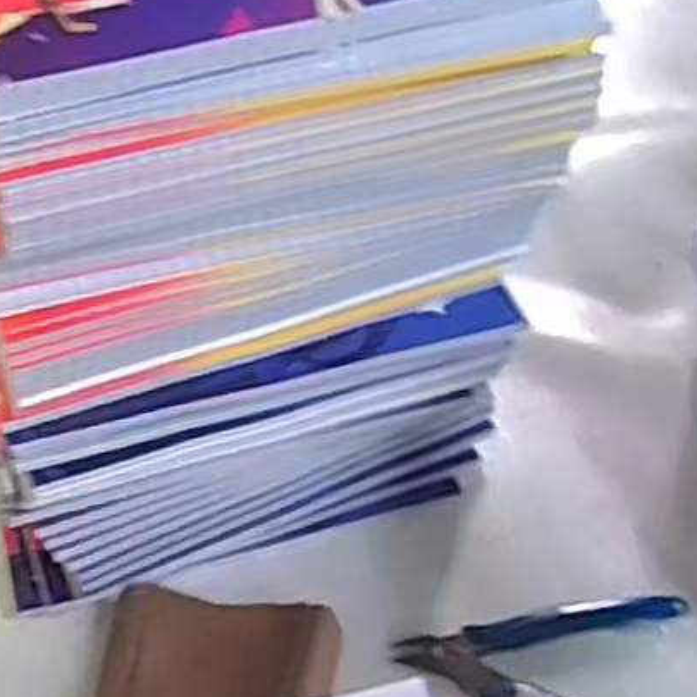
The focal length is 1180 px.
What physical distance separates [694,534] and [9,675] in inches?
11.58

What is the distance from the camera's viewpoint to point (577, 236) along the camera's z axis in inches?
25.55

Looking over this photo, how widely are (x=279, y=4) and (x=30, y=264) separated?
0.11m

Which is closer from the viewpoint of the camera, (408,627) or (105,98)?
(105,98)

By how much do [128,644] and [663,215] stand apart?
0.37 m

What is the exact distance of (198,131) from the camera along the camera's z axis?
0.34m

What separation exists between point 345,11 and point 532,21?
0.211 ft

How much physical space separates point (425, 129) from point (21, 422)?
16.9 cm

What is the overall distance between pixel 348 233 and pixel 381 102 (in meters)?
0.05

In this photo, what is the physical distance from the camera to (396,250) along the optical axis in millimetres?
415

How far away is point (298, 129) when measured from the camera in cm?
35.8

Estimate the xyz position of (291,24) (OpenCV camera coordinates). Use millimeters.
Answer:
(-16, -93, 336)

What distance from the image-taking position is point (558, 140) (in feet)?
1.33

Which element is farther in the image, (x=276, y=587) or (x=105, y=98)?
(x=276, y=587)

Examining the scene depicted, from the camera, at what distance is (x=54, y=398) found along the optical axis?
0.40 metres

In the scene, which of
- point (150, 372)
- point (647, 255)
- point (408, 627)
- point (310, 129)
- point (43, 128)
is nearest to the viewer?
point (43, 128)

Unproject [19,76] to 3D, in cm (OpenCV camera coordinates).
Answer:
(-9.0, -7.4, 31.4)

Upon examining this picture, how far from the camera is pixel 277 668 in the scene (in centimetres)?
45.9

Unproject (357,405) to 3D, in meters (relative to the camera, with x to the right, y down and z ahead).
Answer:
(0.003, 0.023, 0.495)

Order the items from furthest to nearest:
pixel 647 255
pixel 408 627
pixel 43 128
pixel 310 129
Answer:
pixel 647 255
pixel 408 627
pixel 310 129
pixel 43 128

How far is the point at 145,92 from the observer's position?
331 millimetres

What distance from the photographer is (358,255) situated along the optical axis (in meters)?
0.41

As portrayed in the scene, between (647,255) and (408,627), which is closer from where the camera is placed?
(408,627)
